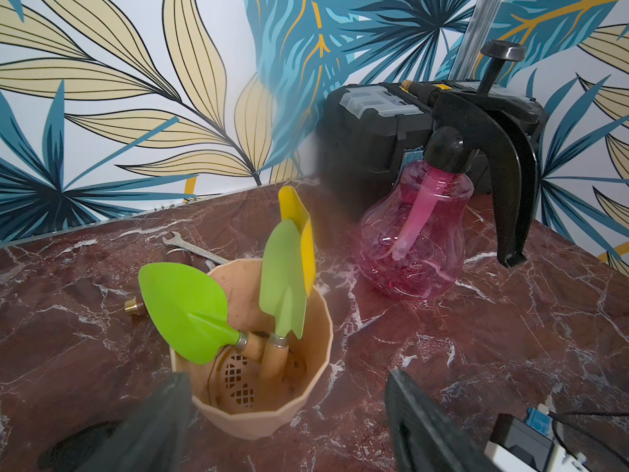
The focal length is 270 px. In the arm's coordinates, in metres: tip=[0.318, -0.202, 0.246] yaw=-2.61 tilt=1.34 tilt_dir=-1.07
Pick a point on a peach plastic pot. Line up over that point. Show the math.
Peach plastic pot: pixel (264, 422)
Spot straight below the gripper: below the image
Error right in the image ≈ -0.004 m
Error up in the image ≈ 0.025 m
Image right, in the arm's axes = (cos(yaw), sin(yaw)) = (cos(-2.61), sin(-2.61)) = (-0.862, -0.507)
Image up, in the arm's axes = (-sin(yaw), cos(yaw)) = (0.507, -0.862)
Move = error right * image right + error up * image up = -0.004 * (-0.862, -0.507) + 0.025 * (0.507, -0.862) = (0.016, -0.020) m
Target = tip + move = (0.318, -0.202) + (0.016, -0.020) = (0.334, -0.222) m
Distance to move = sqrt(0.016^2 + (-0.020)^2) = 0.026 m
Lined up already (within 0.02 m)? 0.026 >= 0.02, so no
